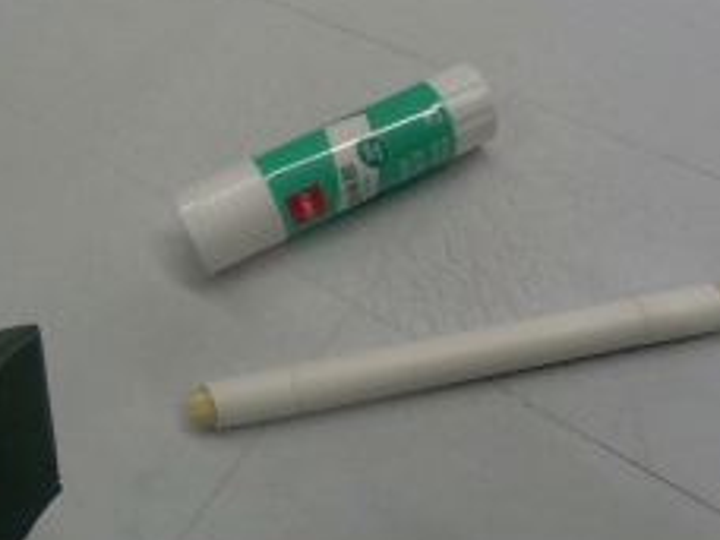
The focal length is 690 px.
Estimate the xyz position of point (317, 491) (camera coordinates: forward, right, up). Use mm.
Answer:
(174, -11, -57)

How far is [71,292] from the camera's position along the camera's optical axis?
0.689 ft

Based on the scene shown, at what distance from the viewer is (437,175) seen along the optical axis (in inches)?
8.71

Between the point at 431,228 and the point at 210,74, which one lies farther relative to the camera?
the point at 210,74

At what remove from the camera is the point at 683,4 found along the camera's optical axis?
25.0cm

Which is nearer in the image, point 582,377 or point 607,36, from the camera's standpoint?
point 582,377

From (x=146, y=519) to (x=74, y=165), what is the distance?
12.7 cm

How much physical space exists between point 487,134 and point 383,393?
86 millimetres

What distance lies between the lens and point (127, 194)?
22.8 cm

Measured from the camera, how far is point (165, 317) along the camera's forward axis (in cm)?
20.3

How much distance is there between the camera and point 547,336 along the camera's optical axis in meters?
0.180

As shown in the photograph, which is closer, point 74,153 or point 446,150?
point 446,150

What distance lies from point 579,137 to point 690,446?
0.332ft

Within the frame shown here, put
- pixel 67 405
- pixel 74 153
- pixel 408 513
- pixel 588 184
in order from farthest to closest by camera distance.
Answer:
pixel 74 153 > pixel 588 184 > pixel 67 405 > pixel 408 513

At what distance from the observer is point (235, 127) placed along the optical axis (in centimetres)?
23.8

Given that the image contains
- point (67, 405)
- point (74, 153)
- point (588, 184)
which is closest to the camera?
point (67, 405)

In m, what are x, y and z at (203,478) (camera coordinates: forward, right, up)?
(0.178, -0.041, -0.055)

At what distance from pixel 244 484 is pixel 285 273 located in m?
0.064

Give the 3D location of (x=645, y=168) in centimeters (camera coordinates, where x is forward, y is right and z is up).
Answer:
(21.6, 8.7, 3.1)

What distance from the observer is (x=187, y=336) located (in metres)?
0.199

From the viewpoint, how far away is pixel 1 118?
0.251m

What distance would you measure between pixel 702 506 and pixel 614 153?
10.8 centimetres

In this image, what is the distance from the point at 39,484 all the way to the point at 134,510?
0.330 ft
